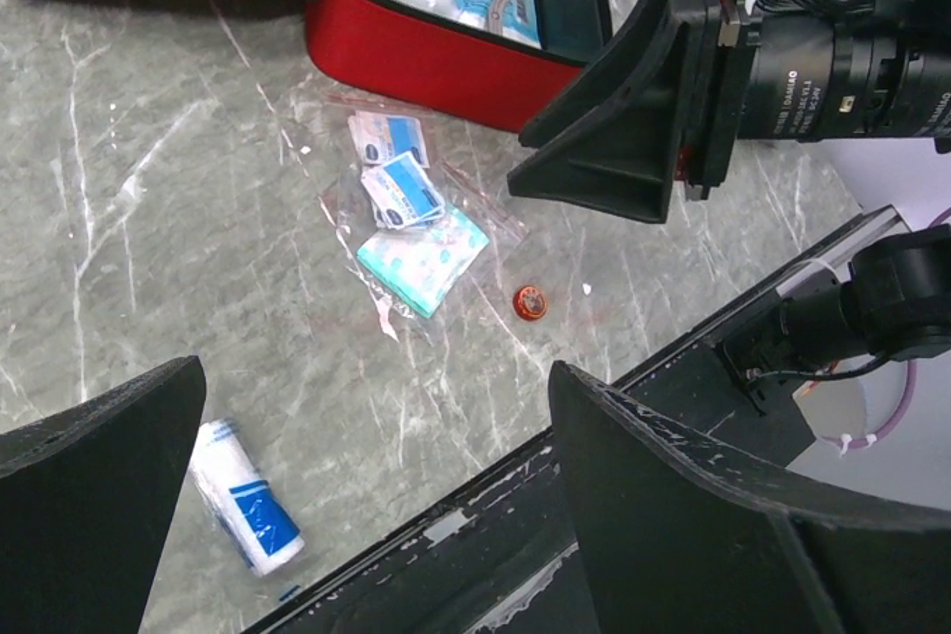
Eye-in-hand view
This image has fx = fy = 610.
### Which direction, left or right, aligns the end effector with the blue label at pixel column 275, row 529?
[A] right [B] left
B

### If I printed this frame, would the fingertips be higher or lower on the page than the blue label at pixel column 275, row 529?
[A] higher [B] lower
A

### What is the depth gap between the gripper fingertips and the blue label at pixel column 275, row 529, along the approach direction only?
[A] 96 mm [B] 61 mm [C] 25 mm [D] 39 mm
C

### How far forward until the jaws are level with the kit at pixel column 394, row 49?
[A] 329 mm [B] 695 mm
A

